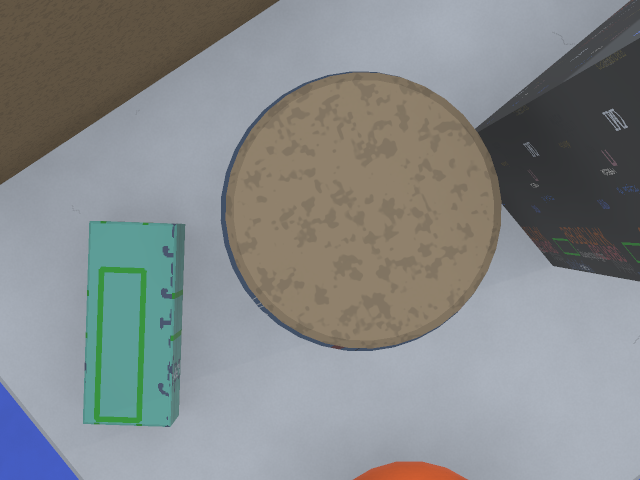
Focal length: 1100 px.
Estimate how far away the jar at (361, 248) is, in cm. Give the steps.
Real size ≈ 6.3 cm
Opposite edges: (361, 72), (361, 350)
Apparent size = 350 - 72 = 278 px
Depth = focal length · real size / apparent size = 1100 · 6.3 / 278 = 24.9 cm
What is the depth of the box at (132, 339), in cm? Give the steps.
Real size ≈ 6.9 cm
Opposite edges: (130, 425), (137, 222)
Apparent size = √((137 - 130)² + (425 - 222)²) = 203 px
Depth = focal length · real size / apparent size = 1100 · 6.9 / 203 = 37.4 cm
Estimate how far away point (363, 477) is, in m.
0.368
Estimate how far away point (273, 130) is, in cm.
24.8
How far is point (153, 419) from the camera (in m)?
0.376
